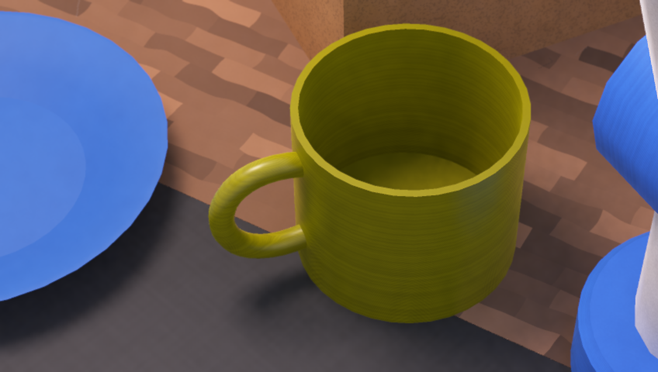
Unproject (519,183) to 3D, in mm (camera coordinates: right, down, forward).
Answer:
(72, -1, 592)

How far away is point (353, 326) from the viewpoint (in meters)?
0.613

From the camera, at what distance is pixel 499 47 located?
702mm

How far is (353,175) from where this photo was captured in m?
0.660

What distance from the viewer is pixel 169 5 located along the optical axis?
0.738m

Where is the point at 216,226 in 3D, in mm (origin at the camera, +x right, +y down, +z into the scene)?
(-42, 15, 590)

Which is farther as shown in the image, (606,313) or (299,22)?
(299,22)

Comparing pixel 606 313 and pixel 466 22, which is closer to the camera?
pixel 606 313

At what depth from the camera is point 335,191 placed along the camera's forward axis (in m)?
0.569

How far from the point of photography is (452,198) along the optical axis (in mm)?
560

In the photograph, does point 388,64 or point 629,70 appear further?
point 388,64

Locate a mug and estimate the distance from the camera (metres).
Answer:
(396, 139), 0.661 metres

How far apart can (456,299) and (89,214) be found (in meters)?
0.155

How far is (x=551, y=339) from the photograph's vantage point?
1.993ft

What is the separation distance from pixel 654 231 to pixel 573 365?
0.078 meters

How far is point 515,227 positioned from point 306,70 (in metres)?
0.104

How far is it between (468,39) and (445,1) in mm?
60

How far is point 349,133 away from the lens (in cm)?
64.9
